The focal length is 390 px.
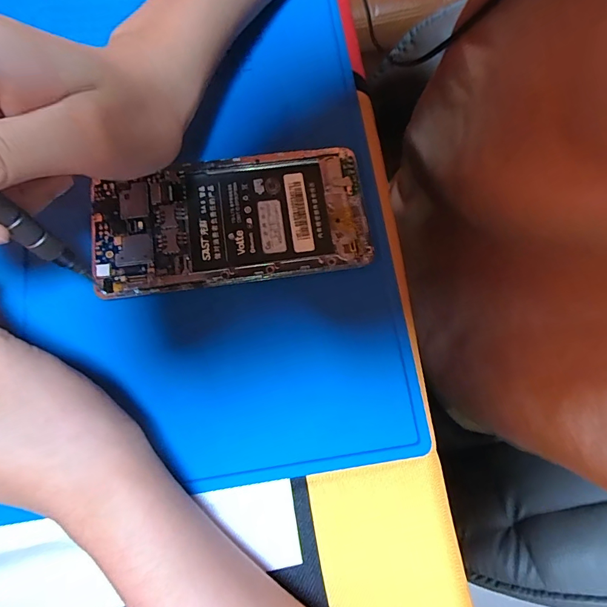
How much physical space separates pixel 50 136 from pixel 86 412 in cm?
9.3

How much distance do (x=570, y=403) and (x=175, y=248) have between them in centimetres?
21.2

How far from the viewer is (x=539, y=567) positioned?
1.168 feet

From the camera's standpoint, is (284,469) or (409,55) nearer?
(284,469)

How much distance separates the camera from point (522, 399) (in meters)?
0.233

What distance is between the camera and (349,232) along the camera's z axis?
0.680 ft

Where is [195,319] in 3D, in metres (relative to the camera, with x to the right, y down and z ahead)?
(-0.054, 0.008, 0.195)

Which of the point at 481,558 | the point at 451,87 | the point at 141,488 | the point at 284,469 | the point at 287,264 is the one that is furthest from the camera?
the point at 481,558

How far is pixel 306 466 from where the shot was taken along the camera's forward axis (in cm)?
18.1

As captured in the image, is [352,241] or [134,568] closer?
[134,568]

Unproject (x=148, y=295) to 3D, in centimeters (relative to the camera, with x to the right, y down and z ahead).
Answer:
(-7.8, -0.4, 19.6)

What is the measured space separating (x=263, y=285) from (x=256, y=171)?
0.211 feet

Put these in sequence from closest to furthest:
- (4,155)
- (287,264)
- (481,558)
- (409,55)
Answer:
(4,155) → (287,264) → (481,558) → (409,55)

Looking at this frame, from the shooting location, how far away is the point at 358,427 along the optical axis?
0.620 ft

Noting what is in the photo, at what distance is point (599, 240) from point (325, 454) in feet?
0.578

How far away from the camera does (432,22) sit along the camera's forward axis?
52.1cm

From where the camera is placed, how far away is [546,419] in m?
0.210

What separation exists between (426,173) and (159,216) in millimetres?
291

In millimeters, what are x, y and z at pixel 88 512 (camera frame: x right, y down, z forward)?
(-72, 69, 130)

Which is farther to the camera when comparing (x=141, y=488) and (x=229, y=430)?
(x=229, y=430)

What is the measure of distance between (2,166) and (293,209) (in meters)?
0.127

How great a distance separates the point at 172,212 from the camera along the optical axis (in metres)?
0.202

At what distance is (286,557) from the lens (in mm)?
176
